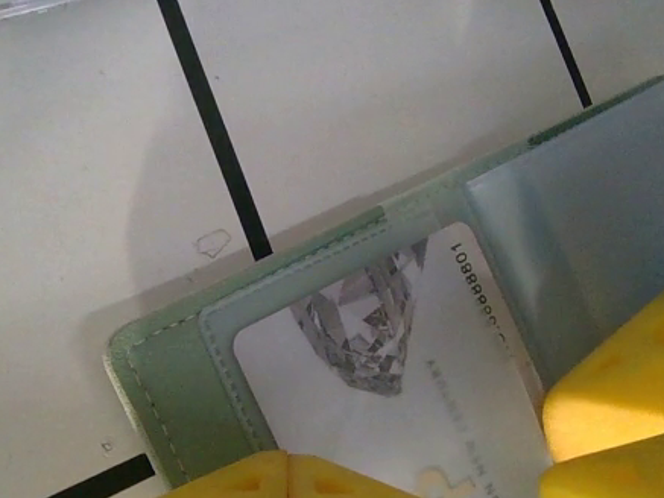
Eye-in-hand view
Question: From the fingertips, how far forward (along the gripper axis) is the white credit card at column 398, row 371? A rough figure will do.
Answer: 2 cm

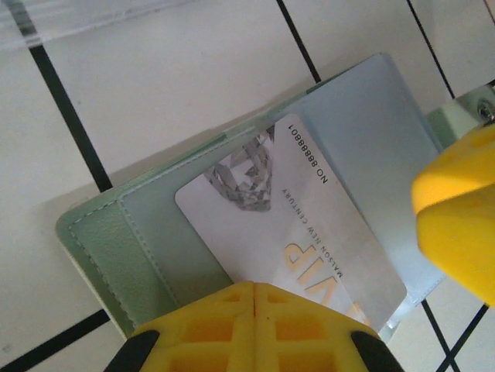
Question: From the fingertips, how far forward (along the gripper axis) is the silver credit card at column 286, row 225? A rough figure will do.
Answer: 2 cm

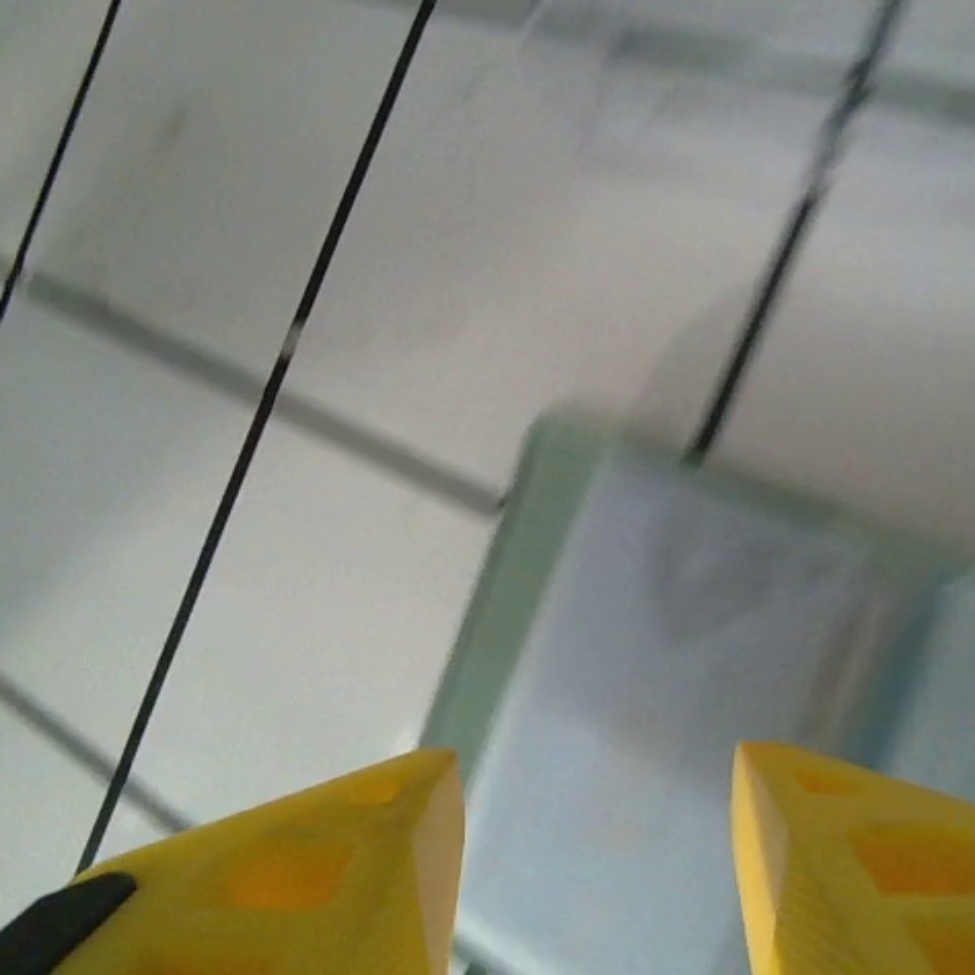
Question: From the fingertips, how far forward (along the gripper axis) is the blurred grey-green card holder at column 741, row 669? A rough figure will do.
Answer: 4 cm

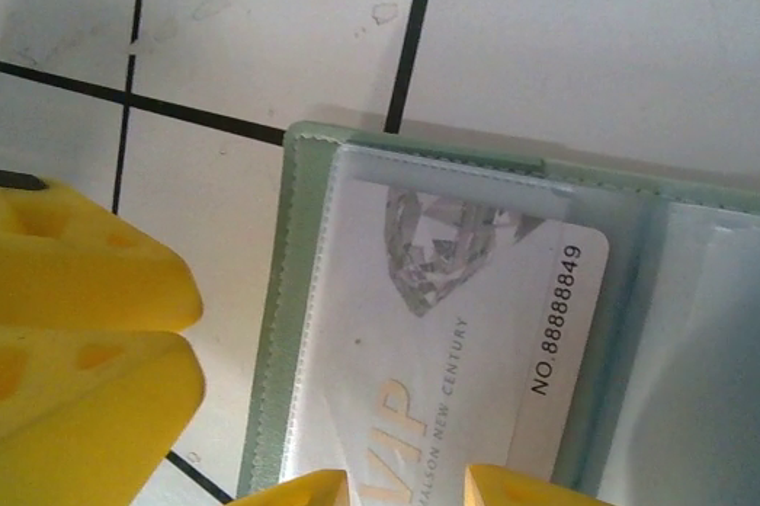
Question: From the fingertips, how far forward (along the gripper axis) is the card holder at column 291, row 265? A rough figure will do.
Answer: 5 cm

